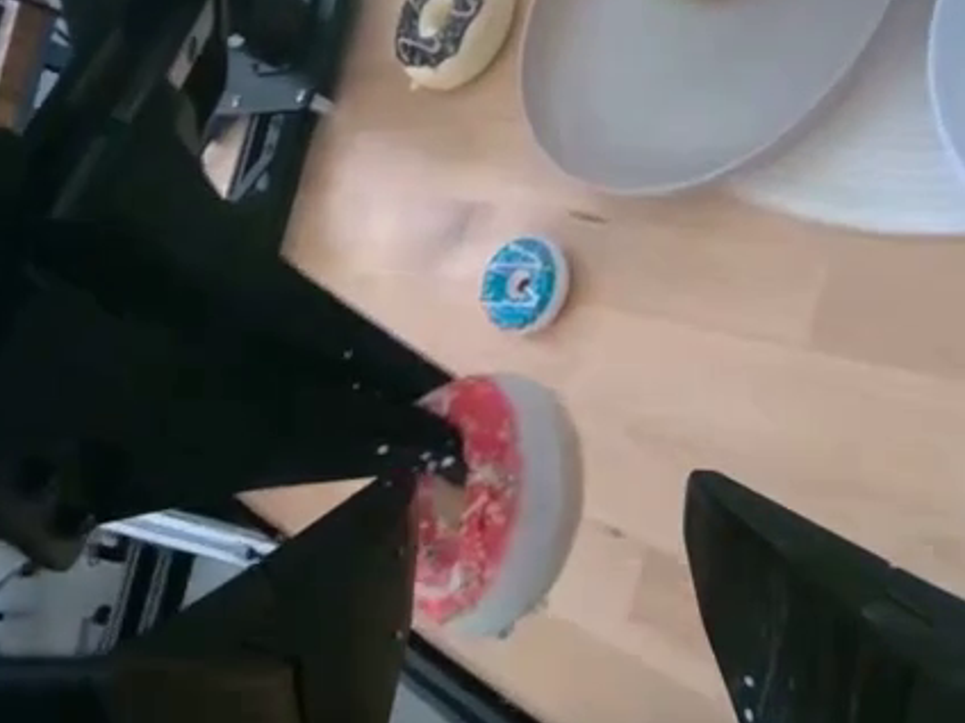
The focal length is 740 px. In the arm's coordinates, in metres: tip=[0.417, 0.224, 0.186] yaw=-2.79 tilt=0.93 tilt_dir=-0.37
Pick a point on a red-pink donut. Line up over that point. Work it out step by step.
Red-pink donut: at (499, 530)
Going straight down, the gripper lands at: (939, 508)
Offset right in the image ≈ -0.011 m
Offset up in the image ≈ -0.006 m
Image right, in the arm's axes = (cos(yaw), sin(yaw)) = (cos(-2.79), sin(-2.79)) = (-0.939, -0.344)
Image up, in the arm's axes = (-sin(yaw), cos(yaw)) = (0.344, -0.939)
Move = offset right × image right + offset up × image up = -0.011 × (-0.939, -0.344) + (-0.006) × (0.344, -0.939) = (0.008, 0.009) m
Goal = tip + move = (0.417, 0.224) + (0.008, 0.009) = (0.425, 0.233) m
Distance to move = √(0.008² + 0.009²) = 0.012 m
Lined up before moving (within 0.02 m)? 0.012 < 0.02, so yes
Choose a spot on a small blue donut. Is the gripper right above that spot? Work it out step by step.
Small blue donut: at (524, 280)
Going straight down, the gripper lands at: (939, 508)
Offset right in the image ≈ -0.168 m
Offset up in the image ≈ 0.112 m
Image right, in the arm's axes = (cos(yaw), sin(yaw)) = (cos(-2.79), sin(-2.79)) = (-0.939, -0.344)
Image up, in the arm's axes = (-sin(yaw), cos(yaw)) = (0.344, -0.939)
Move = offset right × image right + offset up × image up = -0.168 × (-0.939, -0.344) + 0.112 × (0.344, -0.939) = (0.196, -0.047) m
Goal = tip + move = (0.417, 0.224) + (0.196, -0.047) = (0.613, 0.177) m
Distance to move = √(0.196² + (-0.047)²) = 0.202 m
Lined up (within 0.02 m)? 0.202 ≥ 0.02, so no
